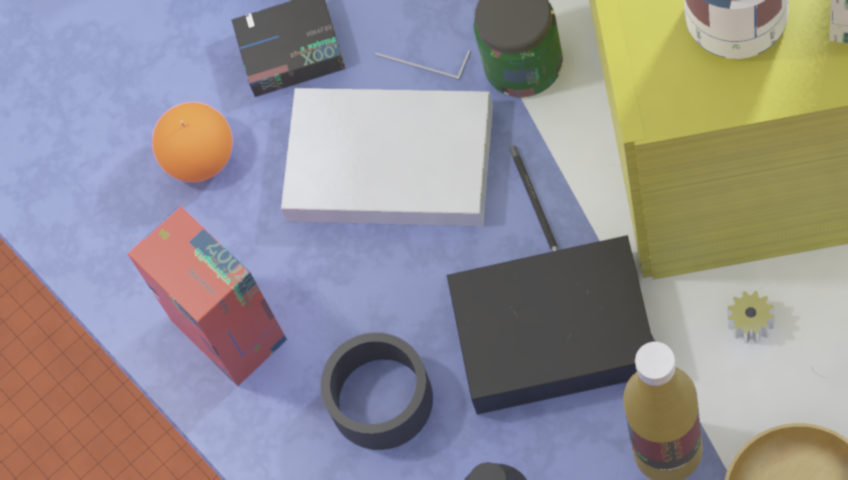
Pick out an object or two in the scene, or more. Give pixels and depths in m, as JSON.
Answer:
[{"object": "box", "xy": [287, 45], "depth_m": 2.248}]

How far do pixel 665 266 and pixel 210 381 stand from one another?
0.419m

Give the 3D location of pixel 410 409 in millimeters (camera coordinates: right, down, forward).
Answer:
(-12, 146, 2074)

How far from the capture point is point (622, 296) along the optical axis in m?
2.093

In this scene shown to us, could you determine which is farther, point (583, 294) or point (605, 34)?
point (583, 294)

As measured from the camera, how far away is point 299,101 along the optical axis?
222.1 cm

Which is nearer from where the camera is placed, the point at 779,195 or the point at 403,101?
the point at 779,195

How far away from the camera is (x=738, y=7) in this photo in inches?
71.29

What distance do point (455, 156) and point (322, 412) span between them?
261mm

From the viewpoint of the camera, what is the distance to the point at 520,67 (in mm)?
2163

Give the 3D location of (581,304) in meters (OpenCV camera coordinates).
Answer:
(0.137, 0.056, 2.096)

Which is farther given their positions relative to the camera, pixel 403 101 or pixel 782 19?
pixel 403 101

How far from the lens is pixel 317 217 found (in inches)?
86.42

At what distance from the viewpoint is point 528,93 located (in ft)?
7.259

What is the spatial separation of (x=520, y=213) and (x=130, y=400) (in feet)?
3.535

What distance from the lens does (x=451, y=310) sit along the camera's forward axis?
215.6cm

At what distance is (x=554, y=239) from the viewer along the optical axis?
2.162m

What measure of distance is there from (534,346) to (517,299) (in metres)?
0.047
